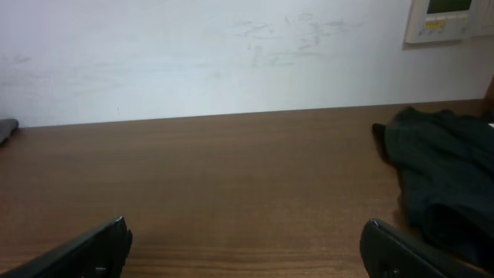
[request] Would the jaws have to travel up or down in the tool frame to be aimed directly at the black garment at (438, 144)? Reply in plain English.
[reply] Go down.
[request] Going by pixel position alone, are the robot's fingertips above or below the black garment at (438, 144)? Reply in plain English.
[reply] The robot's fingertips appear below the black garment at (438, 144) in the image.
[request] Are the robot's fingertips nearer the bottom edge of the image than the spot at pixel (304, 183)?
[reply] Yes.
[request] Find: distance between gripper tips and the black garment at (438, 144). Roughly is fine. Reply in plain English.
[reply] 44 cm.
